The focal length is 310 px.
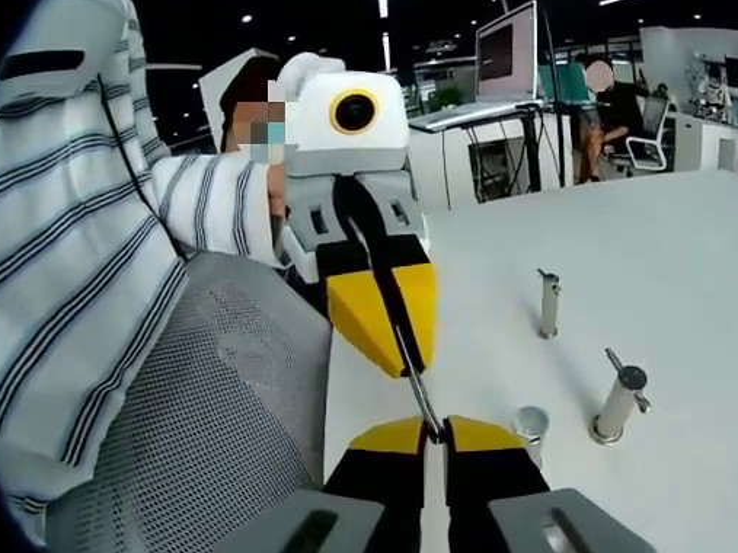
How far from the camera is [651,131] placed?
50.47 inches

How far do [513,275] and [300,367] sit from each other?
0.842 ft

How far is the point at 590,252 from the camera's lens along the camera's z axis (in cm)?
32.0

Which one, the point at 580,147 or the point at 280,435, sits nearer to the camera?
the point at 280,435

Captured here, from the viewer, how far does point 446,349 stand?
0.271 m

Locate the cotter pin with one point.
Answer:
[415,382]

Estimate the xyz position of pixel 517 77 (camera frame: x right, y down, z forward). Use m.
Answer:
(0.306, -0.446, 0.520)

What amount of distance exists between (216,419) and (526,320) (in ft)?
0.935

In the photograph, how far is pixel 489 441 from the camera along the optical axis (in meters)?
0.081

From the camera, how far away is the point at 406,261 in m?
0.142

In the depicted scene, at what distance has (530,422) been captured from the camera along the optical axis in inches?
4.87

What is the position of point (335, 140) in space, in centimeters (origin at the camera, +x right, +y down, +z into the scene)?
(-2.1, -7.7, 16.3)

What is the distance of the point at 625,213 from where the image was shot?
1.218ft

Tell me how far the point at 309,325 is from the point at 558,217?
40.1 centimetres

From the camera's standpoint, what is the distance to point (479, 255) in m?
0.390

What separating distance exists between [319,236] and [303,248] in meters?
0.010

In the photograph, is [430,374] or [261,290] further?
[261,290]

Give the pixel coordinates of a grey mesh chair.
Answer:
(213, 435)

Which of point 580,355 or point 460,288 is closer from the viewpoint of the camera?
point 580,355
